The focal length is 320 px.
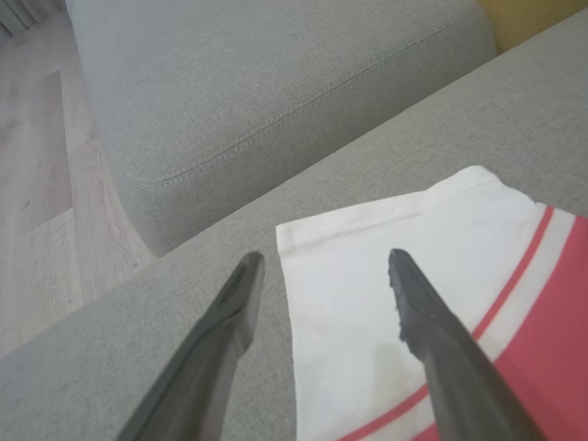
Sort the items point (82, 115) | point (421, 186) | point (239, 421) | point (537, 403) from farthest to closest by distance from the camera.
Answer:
point (82, 115) > point (421, 186) > point (239, 421) > point (537, 403)

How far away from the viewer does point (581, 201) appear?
150 millimetres

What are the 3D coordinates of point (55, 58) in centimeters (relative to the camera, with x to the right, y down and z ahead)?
(-132.4, -90.1, 185.6)

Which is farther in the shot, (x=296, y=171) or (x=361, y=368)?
(x=296, y=171)

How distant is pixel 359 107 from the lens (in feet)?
1.228

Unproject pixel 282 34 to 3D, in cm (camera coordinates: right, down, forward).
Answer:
(-1.5, -23.5, 40.7)

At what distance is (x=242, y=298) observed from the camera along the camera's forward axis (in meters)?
0.085

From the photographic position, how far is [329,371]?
14.1 centimetres

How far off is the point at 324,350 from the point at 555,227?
126mm

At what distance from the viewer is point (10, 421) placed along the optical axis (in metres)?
0.186

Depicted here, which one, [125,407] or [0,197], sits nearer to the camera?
[125,407]

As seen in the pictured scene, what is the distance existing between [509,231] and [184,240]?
1.051 feet

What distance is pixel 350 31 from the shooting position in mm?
390

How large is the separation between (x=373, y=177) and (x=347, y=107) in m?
0.187

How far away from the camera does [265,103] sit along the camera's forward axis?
0.359 m

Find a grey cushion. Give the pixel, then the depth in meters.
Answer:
(273, 83), 0.367 meters

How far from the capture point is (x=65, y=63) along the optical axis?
5.730 feet

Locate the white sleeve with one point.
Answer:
[375, 291]

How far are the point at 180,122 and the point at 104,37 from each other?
15.95 inches
